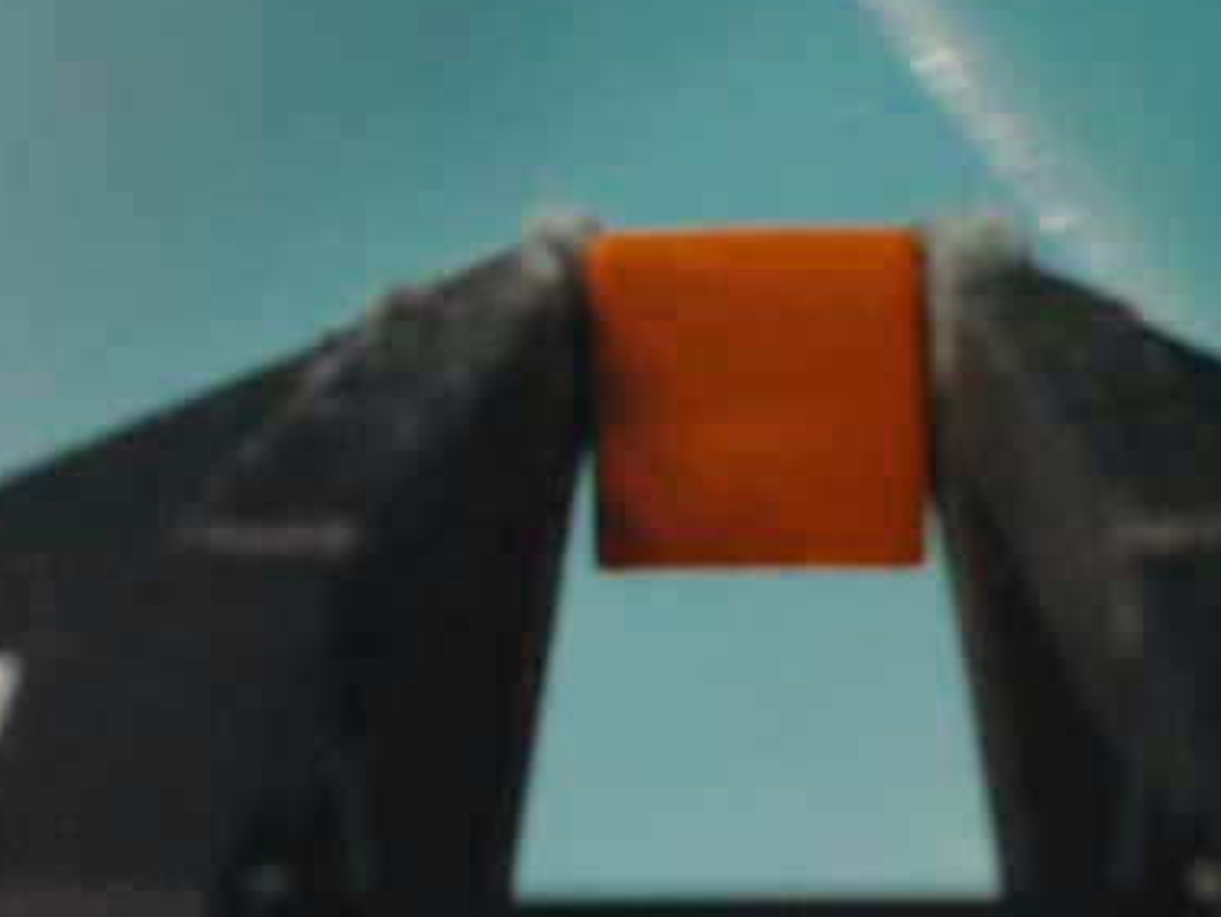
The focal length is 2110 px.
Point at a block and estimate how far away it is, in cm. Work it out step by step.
Position in the image: (753, 396)
Edge pixels: (754, 231), (754, 568)
Size in the image = 568 - 231 = 337 px
Real size ≈ 2.4 cm
Depth = focal length * real size / size in the image = 2110 * 2.4 / 337 = 15.0 cm
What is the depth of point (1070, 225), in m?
0.314
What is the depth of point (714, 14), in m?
0.324
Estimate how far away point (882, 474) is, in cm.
15.0
